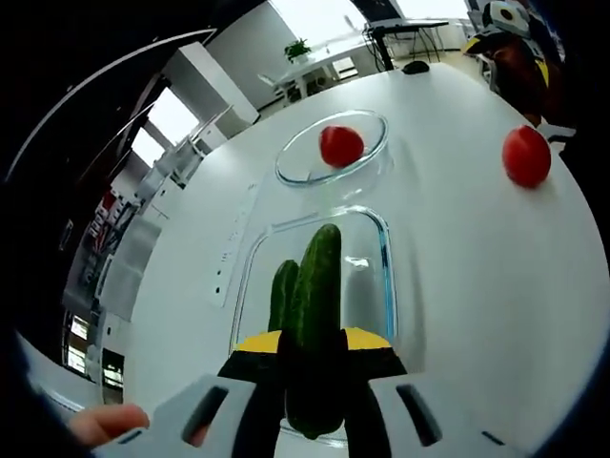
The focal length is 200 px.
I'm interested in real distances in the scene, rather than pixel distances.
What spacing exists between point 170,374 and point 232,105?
3911 mm

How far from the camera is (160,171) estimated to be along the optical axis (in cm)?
180.6

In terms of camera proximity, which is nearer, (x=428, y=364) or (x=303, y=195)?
(x=428, y=364)

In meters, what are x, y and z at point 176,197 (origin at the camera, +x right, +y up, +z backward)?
(-1.529, 0.394, -1.891)

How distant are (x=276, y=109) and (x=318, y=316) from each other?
4.316 m

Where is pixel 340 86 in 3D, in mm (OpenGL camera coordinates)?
(103, 513, -571)

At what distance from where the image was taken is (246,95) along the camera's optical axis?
3.876 metres

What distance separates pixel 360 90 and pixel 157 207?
217.8 cm

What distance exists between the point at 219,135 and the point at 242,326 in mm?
3084

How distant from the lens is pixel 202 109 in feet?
10.006

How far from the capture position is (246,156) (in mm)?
570

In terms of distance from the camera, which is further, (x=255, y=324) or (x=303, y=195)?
(x=303, y=195)

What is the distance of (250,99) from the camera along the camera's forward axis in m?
3.968

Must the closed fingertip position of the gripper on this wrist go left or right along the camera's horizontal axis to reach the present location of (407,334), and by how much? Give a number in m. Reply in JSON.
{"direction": "right", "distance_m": 0.088}

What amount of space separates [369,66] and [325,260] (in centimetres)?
284.0

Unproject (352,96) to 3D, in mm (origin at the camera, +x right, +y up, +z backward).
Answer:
(115, 381, -469)

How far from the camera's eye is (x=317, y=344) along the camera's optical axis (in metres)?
0.094

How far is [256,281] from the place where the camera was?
0.888ft

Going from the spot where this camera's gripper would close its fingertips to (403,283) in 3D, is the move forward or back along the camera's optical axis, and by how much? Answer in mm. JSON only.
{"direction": "forward", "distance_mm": 52}

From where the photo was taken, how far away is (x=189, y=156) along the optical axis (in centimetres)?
209.3

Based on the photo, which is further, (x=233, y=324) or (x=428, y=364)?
(x=233, y=324)

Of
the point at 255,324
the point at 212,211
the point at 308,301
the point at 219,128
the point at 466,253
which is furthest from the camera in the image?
the point at 219,128

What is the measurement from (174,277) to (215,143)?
8.772ft

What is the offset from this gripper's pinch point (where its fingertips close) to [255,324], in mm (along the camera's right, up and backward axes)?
(-68, -68, -106)

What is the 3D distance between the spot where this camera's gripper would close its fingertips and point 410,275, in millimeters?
113

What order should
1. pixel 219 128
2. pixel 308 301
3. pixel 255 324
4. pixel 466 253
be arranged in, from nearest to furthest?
pixel 308 301, pixel 466 253, pixel 255 324, pixel 219 128

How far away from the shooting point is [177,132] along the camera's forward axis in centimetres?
384.3
